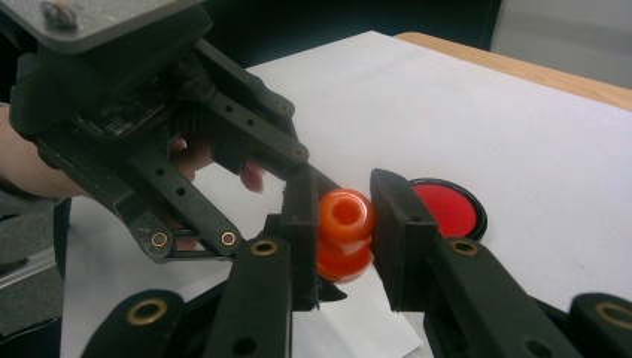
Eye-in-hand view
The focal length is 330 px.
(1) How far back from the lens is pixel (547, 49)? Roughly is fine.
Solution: approx. 1378 mm
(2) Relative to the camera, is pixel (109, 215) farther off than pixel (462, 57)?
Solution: no
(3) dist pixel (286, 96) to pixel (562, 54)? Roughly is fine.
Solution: approx. 1478 mm
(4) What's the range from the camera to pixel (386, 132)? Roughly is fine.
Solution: approx. 332 mm
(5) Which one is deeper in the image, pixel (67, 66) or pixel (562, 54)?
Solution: pixel (562, 54)
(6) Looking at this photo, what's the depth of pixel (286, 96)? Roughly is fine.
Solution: approx. 417 mm
